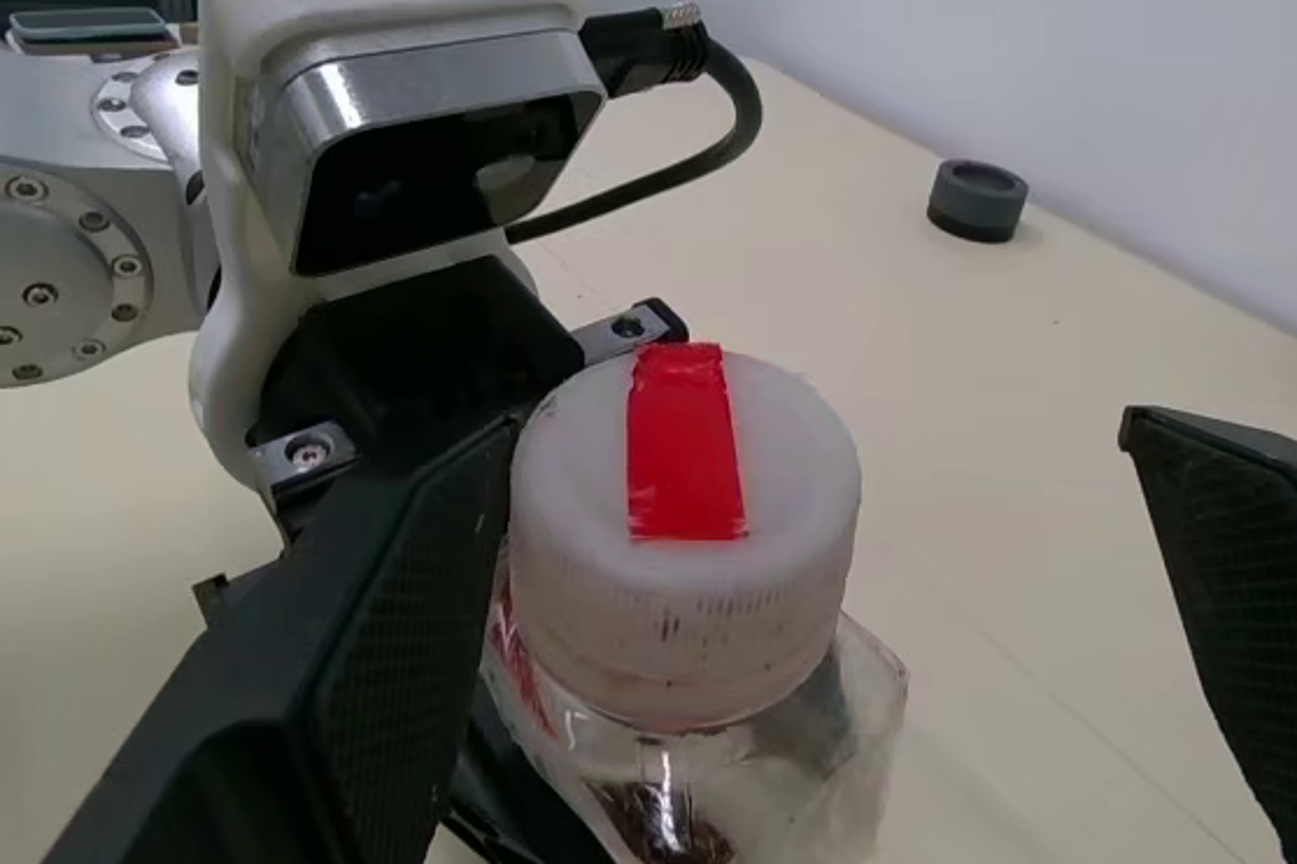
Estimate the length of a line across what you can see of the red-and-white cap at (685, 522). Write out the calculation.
Actual span ≈ 4.5 cm
Endpoints: (685, 348), (685, 727)
Apparent span = 727 − 348 = 379 px
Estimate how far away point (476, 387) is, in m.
0.149
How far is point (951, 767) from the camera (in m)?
0.277
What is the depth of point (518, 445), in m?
0.107
